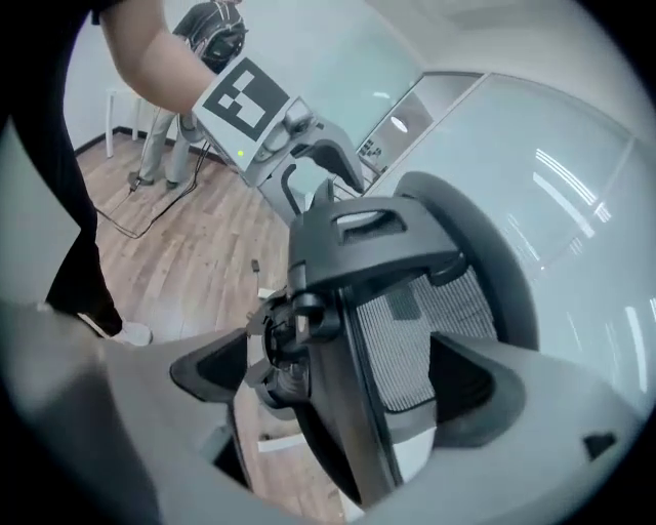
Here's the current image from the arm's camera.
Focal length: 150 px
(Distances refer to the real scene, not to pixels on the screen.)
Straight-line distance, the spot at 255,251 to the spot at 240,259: 0.157 m.
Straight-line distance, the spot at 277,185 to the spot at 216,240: 1.188 m.
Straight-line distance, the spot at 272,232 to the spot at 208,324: 0.962 m.
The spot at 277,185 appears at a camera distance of 0.152 m.
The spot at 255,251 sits 1.196 m from the camera.
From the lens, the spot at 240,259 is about 1.071 m away.
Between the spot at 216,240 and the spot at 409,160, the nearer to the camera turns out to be the spot at 409,160.
